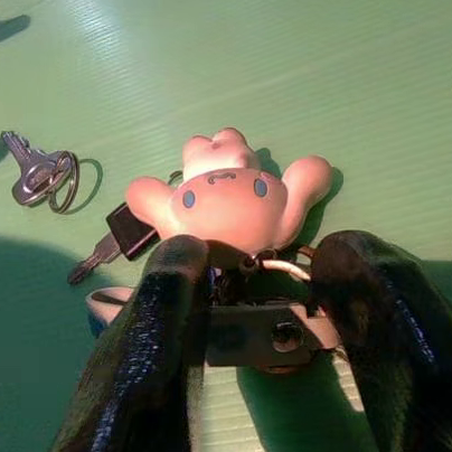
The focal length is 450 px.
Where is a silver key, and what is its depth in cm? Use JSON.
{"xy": [107, 250], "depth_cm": 14.5}
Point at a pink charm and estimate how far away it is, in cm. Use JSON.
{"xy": [229, 204], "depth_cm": 11.5}
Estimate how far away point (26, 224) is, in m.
0.170
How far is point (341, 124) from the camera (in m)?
0.136
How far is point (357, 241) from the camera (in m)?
0.095
